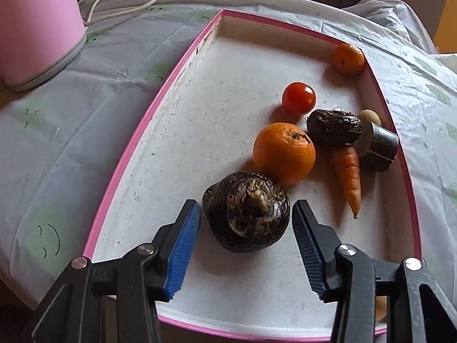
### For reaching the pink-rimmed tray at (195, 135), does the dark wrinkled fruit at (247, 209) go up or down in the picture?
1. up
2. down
1.

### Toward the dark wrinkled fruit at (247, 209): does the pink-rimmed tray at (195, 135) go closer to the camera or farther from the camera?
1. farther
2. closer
2.

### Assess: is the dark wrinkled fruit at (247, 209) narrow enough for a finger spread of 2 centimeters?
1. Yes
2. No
2.

